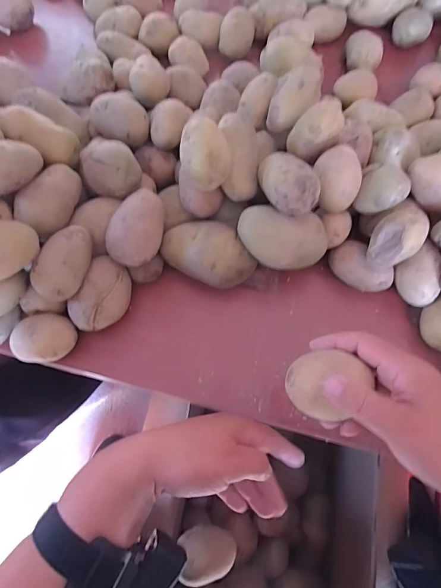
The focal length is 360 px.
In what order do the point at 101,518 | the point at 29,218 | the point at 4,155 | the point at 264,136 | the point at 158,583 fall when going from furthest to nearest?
the point at 264,136 > the point at 29,218 > the point at 4,155 > the point at 158,583 > the point at 101,518

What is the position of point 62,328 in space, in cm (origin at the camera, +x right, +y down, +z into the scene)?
(-16.2, 3.5, 36.9)

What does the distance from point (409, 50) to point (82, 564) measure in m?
0.727

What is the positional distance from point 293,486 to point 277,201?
505 mm

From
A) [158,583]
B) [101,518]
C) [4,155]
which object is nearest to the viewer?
[101,518]

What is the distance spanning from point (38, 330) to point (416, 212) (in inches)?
15.47

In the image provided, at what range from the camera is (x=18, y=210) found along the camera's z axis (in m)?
0.359

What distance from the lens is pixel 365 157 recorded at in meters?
0.391

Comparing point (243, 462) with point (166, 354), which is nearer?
point (243, 462)

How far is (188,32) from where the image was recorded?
0.526 metres

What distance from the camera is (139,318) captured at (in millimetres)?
414

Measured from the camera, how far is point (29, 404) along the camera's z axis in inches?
19.87

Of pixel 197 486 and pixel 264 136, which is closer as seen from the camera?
pixel 197 486

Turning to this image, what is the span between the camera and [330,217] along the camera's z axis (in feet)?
1.252

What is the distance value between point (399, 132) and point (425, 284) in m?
0.163

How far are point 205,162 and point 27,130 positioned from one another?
0.212 meters

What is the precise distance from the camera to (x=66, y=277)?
1.148ft

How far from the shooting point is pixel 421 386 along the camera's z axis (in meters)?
0.239

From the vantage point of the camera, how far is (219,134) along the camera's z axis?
1.097 ft

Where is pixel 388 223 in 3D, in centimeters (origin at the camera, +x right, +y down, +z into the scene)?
(16.7, -7.1, 35.8)

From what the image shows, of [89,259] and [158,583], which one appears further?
[89,259]

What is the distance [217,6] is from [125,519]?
75.4 cm

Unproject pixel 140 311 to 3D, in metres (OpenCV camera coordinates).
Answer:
(-0.092, 0.020, 0.416)
